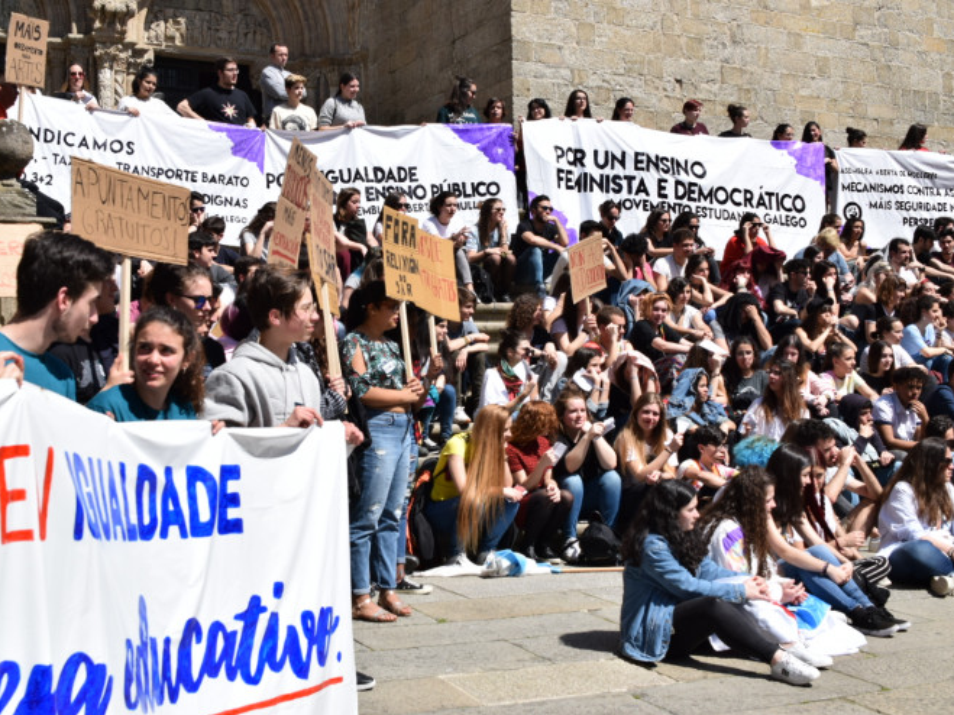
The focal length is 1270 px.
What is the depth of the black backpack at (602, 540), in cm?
803.1
